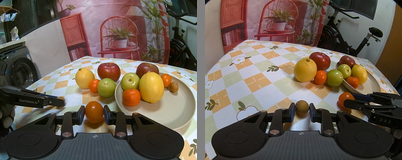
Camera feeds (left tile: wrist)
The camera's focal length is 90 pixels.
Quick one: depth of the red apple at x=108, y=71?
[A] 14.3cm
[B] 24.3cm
B
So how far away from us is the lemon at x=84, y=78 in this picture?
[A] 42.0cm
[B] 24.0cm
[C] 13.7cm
B
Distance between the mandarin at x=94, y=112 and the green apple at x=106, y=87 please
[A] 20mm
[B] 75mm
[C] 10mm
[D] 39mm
B
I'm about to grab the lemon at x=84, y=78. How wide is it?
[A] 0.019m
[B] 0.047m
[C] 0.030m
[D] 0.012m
B
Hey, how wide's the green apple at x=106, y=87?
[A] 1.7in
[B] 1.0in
A
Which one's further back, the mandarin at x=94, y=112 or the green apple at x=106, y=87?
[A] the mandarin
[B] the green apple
B
